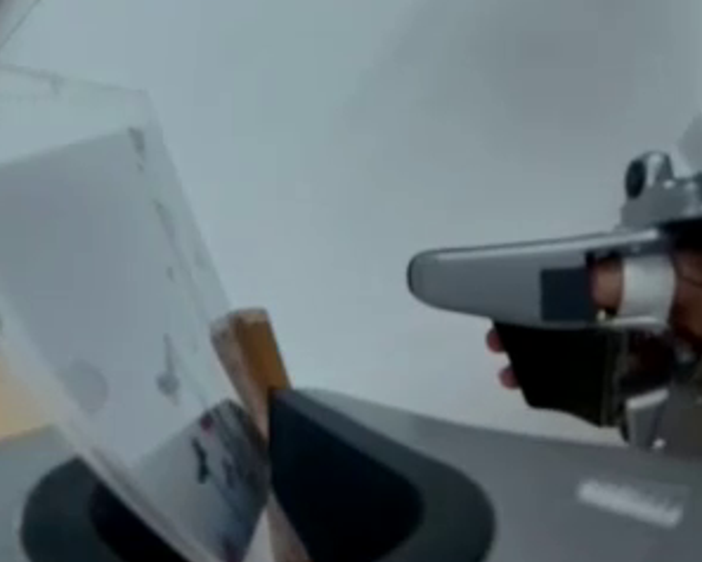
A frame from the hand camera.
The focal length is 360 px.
### the spot at x=374, y=128 further than 60 centimeters from cam
Answer yes or no.
No

### Would you say the spot at x=265, y=208 sits under 100 centimeters away from the camera? Answer yes or no.
Yes

### hey which is further back, the spot at x=462, y=62 or the spot at x=235, y=121
spot at x=235, y=121

### Along the optical axis, what's the offset from the spot at x=528, y=145 to the spot at x=386, y=152, in centimeters? Number only.
5.6

### Distance from camera to the spot at x=268, y=171: does it exceed 100 centimeters? Answer yes or no.
No

### The spot at x=268, y=171 to the spot at x=374, y=128, how far, in centimeters? Number only.
16.5

